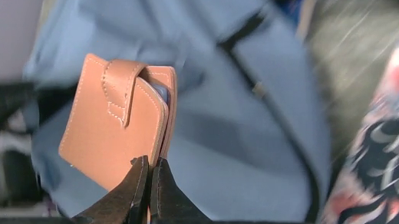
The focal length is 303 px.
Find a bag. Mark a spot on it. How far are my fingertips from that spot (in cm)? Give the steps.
Where the fingertips would meet: at (153, 163), depth: about 14.9 cm
Bag: at (235, 97), depth: about 26.9 cm
Ahead = object depth - fingertip depth = 26.9 - 14.9 = 12.0 cm
Right of the fingertips: about 6.9 cm
Down from the fingertips: about -4.4 cm
Total distance = sqrt(ahead^2 + right^2 + down^2) = sqrt(12.0^2 + 6.9^2 + (-4.4)^2) = 14.5 cm
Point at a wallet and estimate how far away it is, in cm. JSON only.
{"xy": [120, 120], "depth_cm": 16.4}
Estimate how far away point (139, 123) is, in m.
0.154
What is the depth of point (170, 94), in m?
0.148
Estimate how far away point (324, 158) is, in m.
0.257
